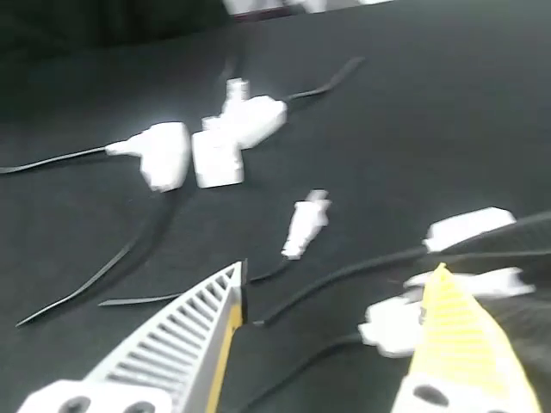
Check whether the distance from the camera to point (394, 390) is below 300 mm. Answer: yes
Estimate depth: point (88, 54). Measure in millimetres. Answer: 382 mm
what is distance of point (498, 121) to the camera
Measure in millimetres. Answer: 339 mm
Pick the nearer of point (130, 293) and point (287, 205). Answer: point (130, 293)
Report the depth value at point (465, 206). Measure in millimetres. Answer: 291 mm
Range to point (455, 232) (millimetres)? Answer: 253 mm
